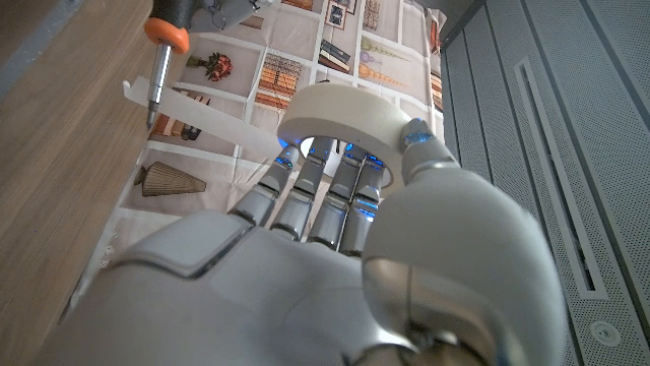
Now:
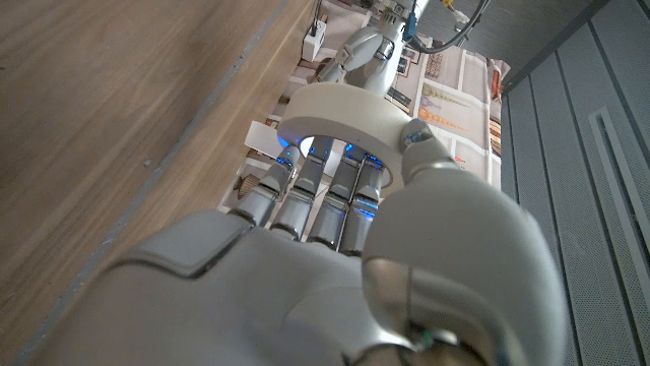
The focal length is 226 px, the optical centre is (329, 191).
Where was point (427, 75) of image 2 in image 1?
[365, 27]
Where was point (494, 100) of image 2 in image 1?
[433, 52]
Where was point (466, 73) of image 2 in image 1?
[405, 24]
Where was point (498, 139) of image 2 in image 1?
[439, 94]
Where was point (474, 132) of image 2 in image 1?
[417, 88]
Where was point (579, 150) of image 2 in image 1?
[507, 100]
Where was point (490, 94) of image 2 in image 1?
[429, 46]
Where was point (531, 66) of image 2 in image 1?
[464, 20]
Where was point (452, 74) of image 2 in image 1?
[391, 26]
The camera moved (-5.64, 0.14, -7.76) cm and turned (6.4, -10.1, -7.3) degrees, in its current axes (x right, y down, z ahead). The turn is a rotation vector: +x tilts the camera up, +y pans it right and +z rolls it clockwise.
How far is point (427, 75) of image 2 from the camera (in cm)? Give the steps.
Same point in image 1: (365, 27)
Lens distortion: small, but non-square pixels can throw off triangulation
Depth by eye: about 93.7 cm
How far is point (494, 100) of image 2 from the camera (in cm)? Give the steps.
Same point in image 1: (433, 52)
Lens distortion: small, but non-square pixels can throw off triangulation
Depth by eye: about 96.6 cm
